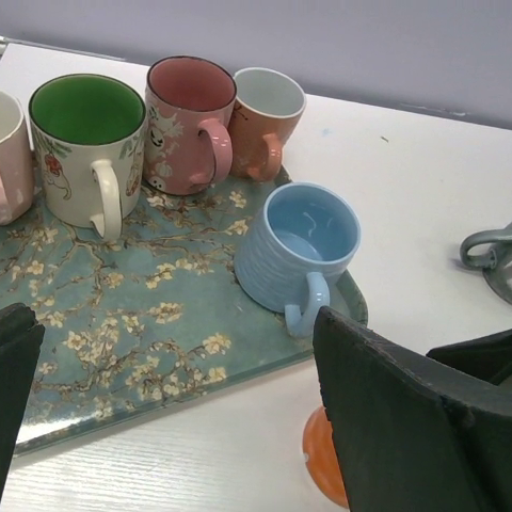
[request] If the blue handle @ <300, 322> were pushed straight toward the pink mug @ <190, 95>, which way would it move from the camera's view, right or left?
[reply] left
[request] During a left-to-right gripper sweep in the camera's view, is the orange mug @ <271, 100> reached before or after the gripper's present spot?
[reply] after
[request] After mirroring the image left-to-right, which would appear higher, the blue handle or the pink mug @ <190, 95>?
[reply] the pink mug
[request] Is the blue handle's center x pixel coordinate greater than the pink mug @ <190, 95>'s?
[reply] yes
